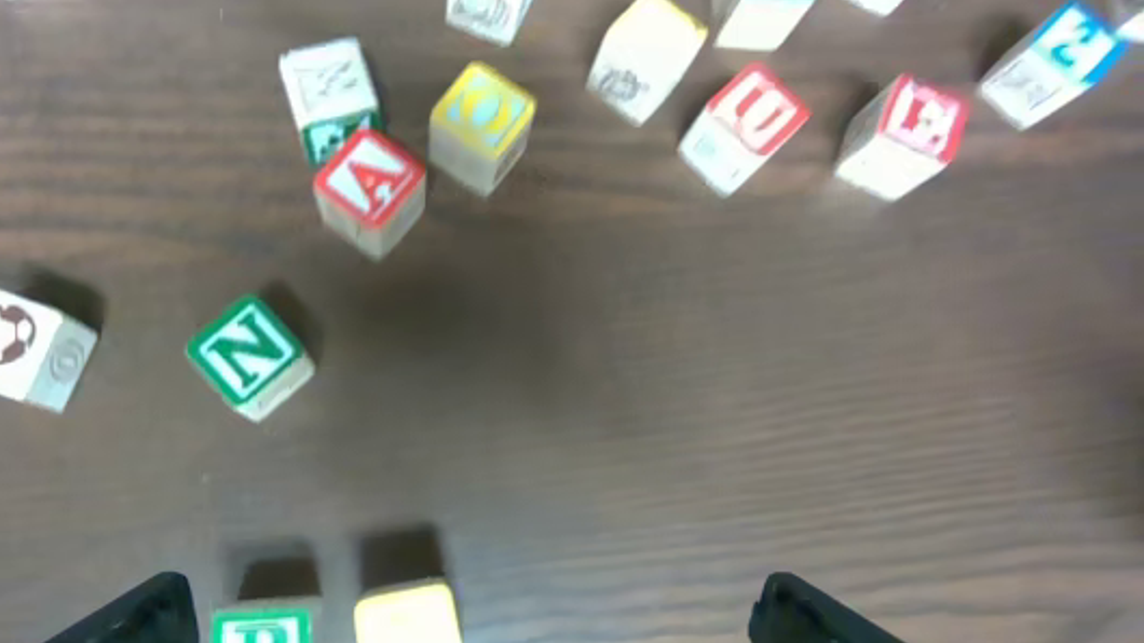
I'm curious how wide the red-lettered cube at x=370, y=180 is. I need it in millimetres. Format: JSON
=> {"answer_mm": 37}
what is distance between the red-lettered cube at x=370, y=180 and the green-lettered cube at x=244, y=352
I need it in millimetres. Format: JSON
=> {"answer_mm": 74}
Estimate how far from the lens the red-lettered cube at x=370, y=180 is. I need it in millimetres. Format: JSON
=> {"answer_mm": 245}
